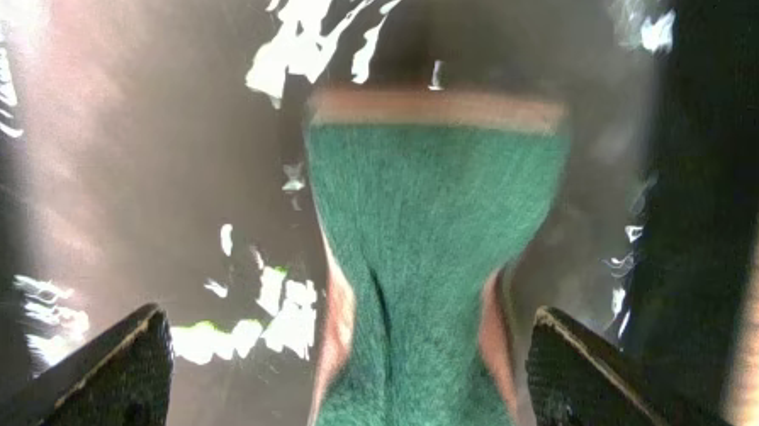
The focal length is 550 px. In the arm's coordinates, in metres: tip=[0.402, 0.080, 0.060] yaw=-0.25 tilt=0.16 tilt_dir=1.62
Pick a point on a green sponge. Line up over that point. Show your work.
Green sponge: pixel (433, 192)
Going straight down, the gripper lands at: (355, 251)
Offset right in the image: about 0.017 m
Offset up in the image: about 0.015 m
Image right, in the arm's axes = (cos(yaw), sin(yaw)) = (cos(-0.25), sin(-0.25)) = (0.969, -0.247)
Image up, in the arm's axes = (-sin(yaw), cos(yaw)) = (0.247, 0.969)
Move = offset right * image right + offset up * image up = 0.017 * (0.969, -0.247) + 0.015 * (0.247, 0.969) = (0.020, 0.010) m
Target = tip + move = (0.402, 0.080) + (0.020, 0.010) = (0.422, 0.090) m
Length of the move = sqrt(0.020^2 + 0.010^2) = 0.022 m
Already lined up (within 0.02 m)? 0.022 >= 0.02, so no
